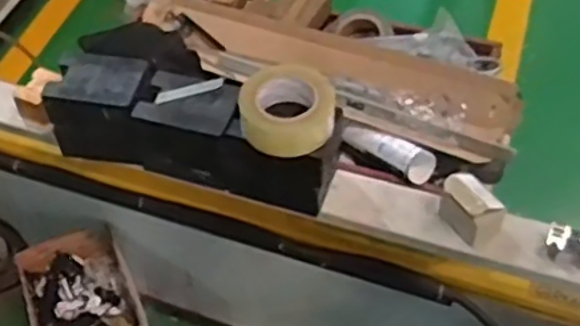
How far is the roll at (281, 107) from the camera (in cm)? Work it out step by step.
Edges: (238, 108), (337, 108)
True size ~ 13.2 cm
Apparent size = 337 - 238 = 99 px
Focal length ~ 770 px
Distance = focal length * true size / apparent size = 770 * 13.2 / 99 = 102.7 cm
